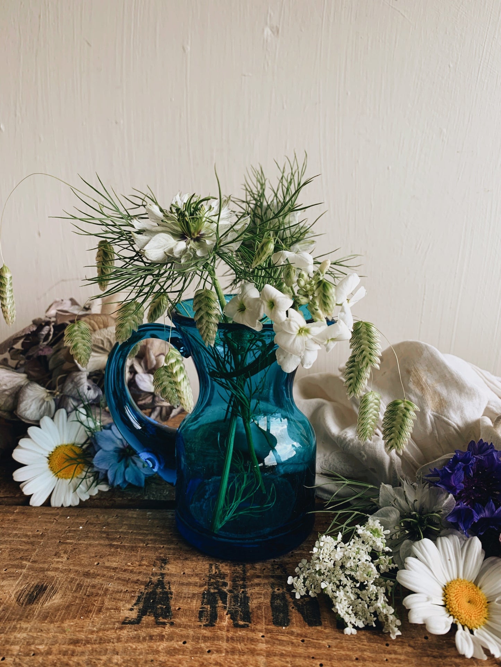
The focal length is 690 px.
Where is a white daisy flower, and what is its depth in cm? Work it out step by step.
Position in the image: (56, 463)
Edge pixels: (46, 416), (66, 506)
Apparent size = √((66 - 46)² + (506 - 416)²) = 92 px
True size ≈ 4.6 cm
Depth = focal length · true size / apparent size = 690 · 4.6 / 92 = 34.5 cm
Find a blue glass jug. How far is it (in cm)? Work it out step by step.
Position in the image: (227, 441)
Edge pixels: (171, 313), (277, 553)
Apparent size = √((277 - 171)² + (553 - 313)²) = 262 px
True size ≈ 11.1 cm
Depth = focal length · true size / apparent size = 690 · 11.1 / 262 = 29.2 cm
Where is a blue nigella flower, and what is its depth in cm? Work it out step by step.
Position in the image: (118, 459)
Edge pixels: (96, 432), (141, 485)
Apparent size = √((141 - 96)² + (485 - 432)²) = 70 px
True size ≈ 3.5 cm
Depth = focal length · true size / apparent size = 690 · 3.5 / 70 = 34.5 cm
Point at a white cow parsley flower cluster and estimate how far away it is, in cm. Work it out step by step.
Position in the image: (352, 577)
Edge pixels: (322, 535), (394, 638)
Apparent size = √((394 - 322)² + (638 - 535)²) = 126 px
True size ≈ 4.9 cm
Depth = focal length · true size / apparent size = 690 · 4.9 / 126 = 26.8 cm
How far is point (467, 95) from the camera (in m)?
0.39
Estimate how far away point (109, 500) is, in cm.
34.1
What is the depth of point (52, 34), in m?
0.39
